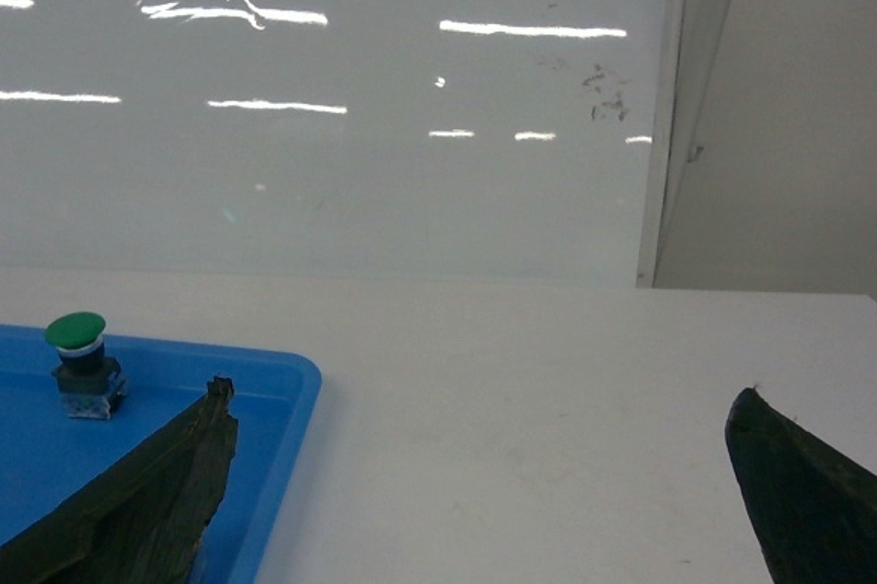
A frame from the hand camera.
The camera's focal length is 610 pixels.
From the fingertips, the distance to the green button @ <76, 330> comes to 0.404 m.
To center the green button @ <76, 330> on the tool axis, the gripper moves 0.253 m to the left and 0.168 m down.
